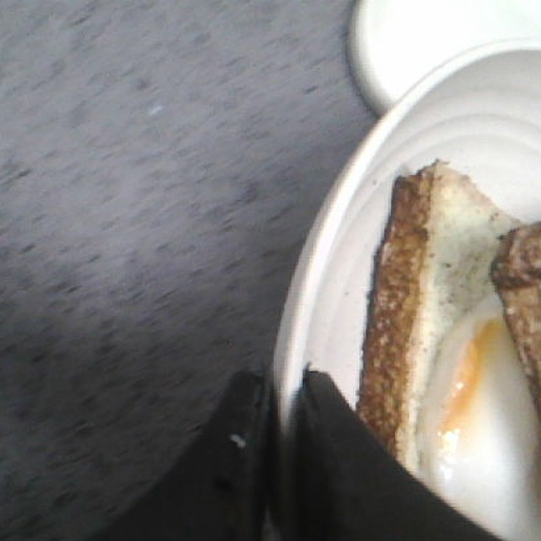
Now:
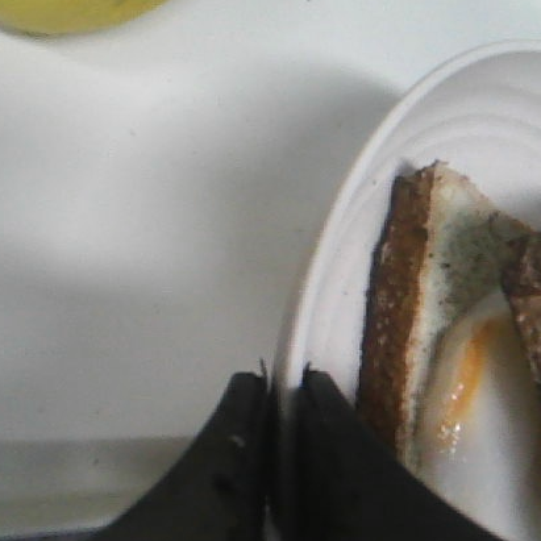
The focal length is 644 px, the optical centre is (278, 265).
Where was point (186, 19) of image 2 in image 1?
out of view
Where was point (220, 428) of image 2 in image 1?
on the gripper
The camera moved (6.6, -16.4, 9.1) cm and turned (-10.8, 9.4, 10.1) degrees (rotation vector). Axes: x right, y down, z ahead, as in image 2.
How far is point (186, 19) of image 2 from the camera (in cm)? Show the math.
Same point in image 1: out of view, so can't triangulate
Depth by eye ≈ 22.3 cm
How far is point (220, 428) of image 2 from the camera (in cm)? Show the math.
Same point in image 1: it moves with the camera, so can't triangulate
Depth by eye ≈ 9.8 cm
